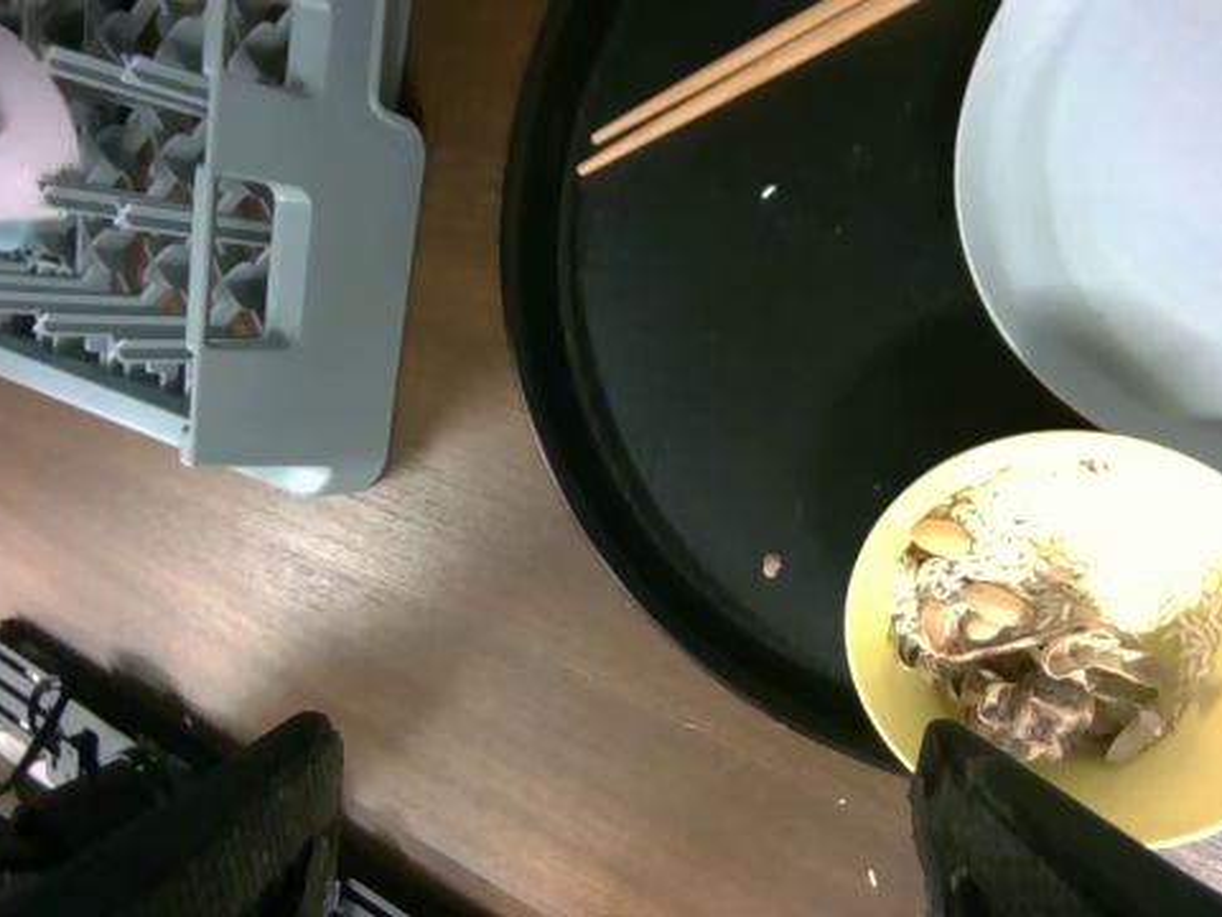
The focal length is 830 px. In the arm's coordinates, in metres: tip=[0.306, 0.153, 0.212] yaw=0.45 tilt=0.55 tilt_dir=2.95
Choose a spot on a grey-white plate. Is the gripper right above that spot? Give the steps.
Grey-white plate: at (1215, 233)
Spot straight below the gripper: (876, 514)
Offset right in the picture ≈ 0.087 m
Offset up in the picture ≈ 0.083 m
Picture right, in the arm's axes = (cos(yaw), sin(yaw)) = (cos(0.45), sin(0.45)) = (0.900, 0.435)
Picture up, in the arm's axes = (-sin(yaw), cos(yaw)) = (-0.435, 0.900)
Move = offset right × picture right + offset up × picture up = 0.087 × (0.900, 0.435) + 0.083 × (-0.435, 0.900) = (0.042, 0.113) m
Target = tip + move = (0.306, 0.153) + (0.042, 0.113) = (0.348, 0.266) m
Length of the move = √(0.042² + 0.113²) = 0.121 m
Lined up (within 0.02 m)? 0.121 ≥ 0.02, so no
